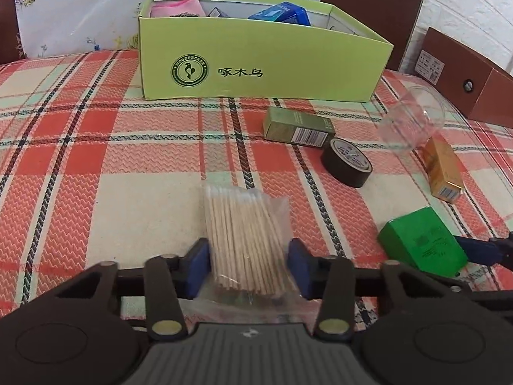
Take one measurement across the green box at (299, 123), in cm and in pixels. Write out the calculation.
Real size ≈ 2.9 cm
Edges: (296, 144), (301, 112)
Apparent size = √((301 − 296)² + (144 − 112)²) = 32 px
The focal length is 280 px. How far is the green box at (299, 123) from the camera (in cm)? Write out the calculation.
Depth = focal length × real size / apparent size = 280 × 2.9 / 32 = 25.4 cm
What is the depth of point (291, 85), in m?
0.296
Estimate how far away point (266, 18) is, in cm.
27.2
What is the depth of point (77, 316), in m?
0.058
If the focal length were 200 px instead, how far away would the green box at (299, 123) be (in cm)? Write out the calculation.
Depth = focal length × real size / apparent size = 200 × 2.9 / 32 = 18.1 cm
